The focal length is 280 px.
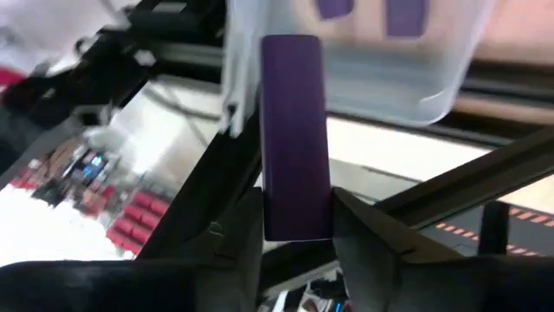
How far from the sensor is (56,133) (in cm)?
29.8

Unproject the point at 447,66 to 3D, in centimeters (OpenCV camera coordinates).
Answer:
(9.7, -4.9, 15.7)

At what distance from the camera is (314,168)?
102 mm

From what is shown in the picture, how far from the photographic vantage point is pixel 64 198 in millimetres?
2683

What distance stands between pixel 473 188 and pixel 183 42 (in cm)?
29.6

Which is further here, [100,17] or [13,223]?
[13,223]

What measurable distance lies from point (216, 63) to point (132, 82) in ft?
0.433

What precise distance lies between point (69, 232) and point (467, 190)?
131.13 inches

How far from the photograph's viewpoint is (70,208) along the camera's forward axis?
8.888ft

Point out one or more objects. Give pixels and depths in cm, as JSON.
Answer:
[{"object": "purple block", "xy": [294, 134], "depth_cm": 10.4}]

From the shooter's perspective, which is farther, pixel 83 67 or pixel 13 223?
pixel 13 223

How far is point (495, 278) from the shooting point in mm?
38

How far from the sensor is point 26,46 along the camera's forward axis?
7.738ft

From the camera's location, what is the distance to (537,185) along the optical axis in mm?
252

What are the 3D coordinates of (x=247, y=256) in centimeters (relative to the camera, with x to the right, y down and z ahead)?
(-0.7, 2.6, 7.0)

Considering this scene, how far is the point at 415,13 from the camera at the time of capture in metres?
0.173

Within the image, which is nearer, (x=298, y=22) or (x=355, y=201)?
(x=355, y=201)

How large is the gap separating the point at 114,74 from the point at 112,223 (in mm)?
2978
